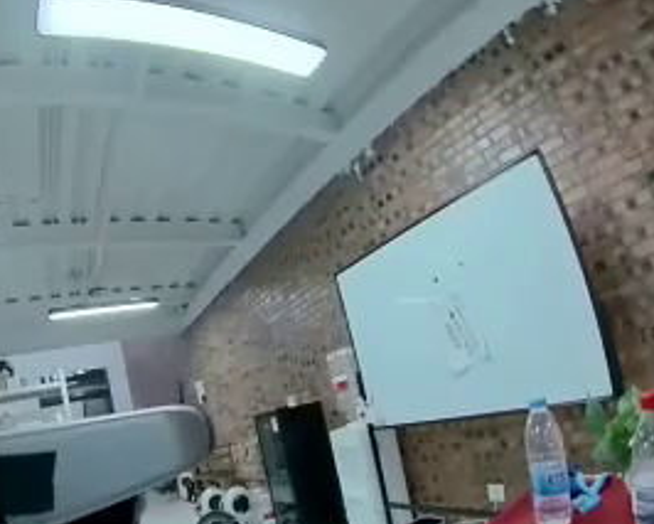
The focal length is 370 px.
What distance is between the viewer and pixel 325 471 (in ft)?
8.426

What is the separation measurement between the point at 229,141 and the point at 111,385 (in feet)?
13.720

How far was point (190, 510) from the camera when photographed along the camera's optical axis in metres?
3.650

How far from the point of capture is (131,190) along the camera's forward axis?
9.555ft

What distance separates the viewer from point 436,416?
1.637m

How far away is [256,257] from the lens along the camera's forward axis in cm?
365.9

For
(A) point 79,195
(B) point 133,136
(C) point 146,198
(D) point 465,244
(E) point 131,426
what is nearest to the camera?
(E) point 131,426

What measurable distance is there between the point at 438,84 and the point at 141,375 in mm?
5283

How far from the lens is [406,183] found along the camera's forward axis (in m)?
2.279

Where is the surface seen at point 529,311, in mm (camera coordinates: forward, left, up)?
(1374, -782, -152)

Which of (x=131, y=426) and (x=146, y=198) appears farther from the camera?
(x=146, y=198)

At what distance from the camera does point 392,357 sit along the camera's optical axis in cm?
187.5

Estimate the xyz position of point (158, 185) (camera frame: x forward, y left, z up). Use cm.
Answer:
(300.1, 137.1, 69.4)

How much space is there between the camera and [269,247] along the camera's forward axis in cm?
347.9

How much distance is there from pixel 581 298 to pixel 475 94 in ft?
3.982

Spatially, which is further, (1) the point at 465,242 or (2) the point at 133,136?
(2) the point at 133,136

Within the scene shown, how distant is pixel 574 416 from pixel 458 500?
0.844 meters

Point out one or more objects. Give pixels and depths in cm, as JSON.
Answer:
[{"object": "blue-labelled bottle", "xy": [549, 466], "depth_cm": 53.0}]
